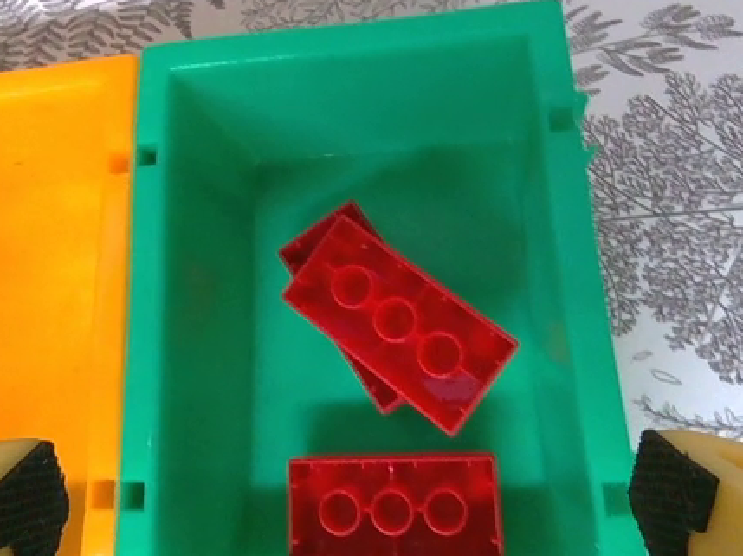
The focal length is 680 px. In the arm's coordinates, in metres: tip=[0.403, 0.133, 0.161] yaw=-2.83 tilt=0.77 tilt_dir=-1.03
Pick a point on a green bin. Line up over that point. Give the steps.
Green bin: pixel (352, 32)
Going straight down, the gripper lands at: (434, 438)
Offset right in the picture ≈ -0.009 m
Offset up in the picture ≈ 0.108 m
Picture right, in the arm's axes = (cos(yaw), sin(yaw)) = (cos(-2.83), sin(-2.83)) = (-0.952, -0.307)
Picture up, in the arm's axes = (-sin(yaw), cos(yaw)) = (0.307, -0.952)
Move = offset right × picture right + offset up × picture up = -0.009 × (-0.952, -0.307) + 0.108 × (0.307, -0.952) = (0.042, -0.100) m
Goal = tip + move = (0.403, 0.133) + (0.042, -0.100) = (0.445, 0.033) m
Distance to move = √(0.042² + (-0.100)²) = 0.108 m
Lined up before moving (within 0.02 m)? 0.108 ≥ 0.02, so no
